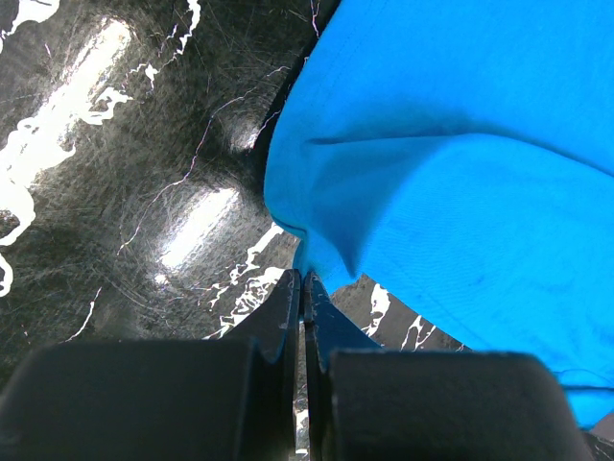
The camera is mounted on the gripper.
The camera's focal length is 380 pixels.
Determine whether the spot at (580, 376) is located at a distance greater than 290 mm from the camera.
yes
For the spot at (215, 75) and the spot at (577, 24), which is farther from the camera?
the spot at (577, 24)
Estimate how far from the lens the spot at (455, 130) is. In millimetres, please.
around 217 mm
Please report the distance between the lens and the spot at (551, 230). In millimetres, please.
around 282 mm
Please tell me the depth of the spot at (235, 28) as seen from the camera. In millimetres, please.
around 170 mm
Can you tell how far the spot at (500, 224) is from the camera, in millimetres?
around 262 mm
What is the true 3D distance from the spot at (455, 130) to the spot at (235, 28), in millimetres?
around 132 mm
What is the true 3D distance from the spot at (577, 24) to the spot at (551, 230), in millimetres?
around 139 mm
